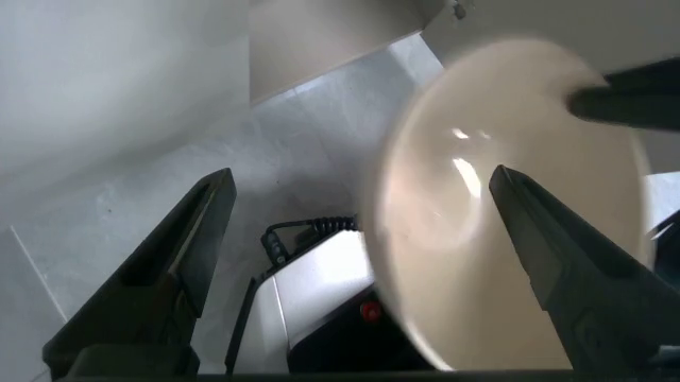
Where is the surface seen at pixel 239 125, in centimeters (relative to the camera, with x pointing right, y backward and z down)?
(-19.8, -68.2, -13.9)

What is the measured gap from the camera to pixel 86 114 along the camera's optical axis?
1.003 feet

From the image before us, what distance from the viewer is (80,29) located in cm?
21.0

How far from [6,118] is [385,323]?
1.480ft

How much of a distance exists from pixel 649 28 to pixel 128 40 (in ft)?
1.763

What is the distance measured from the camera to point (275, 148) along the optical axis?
697 mm

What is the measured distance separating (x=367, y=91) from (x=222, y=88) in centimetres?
41.0

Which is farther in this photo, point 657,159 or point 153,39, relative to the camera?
point 657,159

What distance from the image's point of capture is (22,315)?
19.92 inches

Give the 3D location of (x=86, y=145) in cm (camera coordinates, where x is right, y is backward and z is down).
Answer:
(-27.2, -36.9, -5.4)

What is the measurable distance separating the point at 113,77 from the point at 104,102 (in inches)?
1.57

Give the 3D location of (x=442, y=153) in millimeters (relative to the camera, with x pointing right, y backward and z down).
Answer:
(56, -190, -24)

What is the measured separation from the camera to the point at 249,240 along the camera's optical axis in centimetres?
67.5

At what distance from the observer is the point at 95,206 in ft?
1.970

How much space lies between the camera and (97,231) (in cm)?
60.0

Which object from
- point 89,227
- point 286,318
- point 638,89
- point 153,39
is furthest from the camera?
point 89,227

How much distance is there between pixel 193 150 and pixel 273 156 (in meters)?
0.149

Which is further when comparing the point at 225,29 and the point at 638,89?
the point at 225,29

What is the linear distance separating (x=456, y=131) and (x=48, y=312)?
68.9 centimetres

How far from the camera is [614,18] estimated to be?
41.9 centimetres

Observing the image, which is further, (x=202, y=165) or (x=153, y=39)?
(x=202, y=165)

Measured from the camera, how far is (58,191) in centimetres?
46.1

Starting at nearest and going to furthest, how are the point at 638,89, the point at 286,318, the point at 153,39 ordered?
the point at 638,89
the point at 153,39
the point at 286,318
